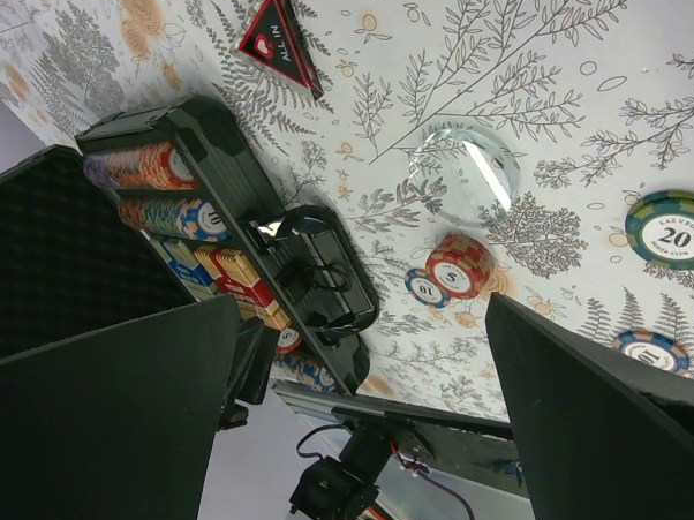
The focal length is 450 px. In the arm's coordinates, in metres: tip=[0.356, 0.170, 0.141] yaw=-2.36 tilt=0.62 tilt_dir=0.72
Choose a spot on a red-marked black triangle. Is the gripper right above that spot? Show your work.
Red-marked black triangle: pixel (268, 42)
Spot straight below the gripper: (515, 124)
Offset right in the picture ~ -0.152 m
Offset up in the picture ~ 0.006 m
Picture right, in the arm's axes = (cos(yaw), sin(yaw)) = (cos(-2.36), sin(-2.36)) = (-0.710, -0.704)
Picture up, in the arm's axes = (-sin(yaw), cos(yaw)) = (0.704, -0.710)
Move = offset right * picture right + offset up * picture up = -0.152 * (-0.710, -0.704) + 0.006 * (0.704, -0.710) = (0.112, 0.103) m
Goal = tip + move = (0.356, 0.170) + (0.112, 0.103) = (0.468, 0.273) m
Distance to move = sqrt(0.112**2 + 0.103**2) = 0.152 m
Lined up (within 0.02 m)? 0.152 >= 0.02, so no
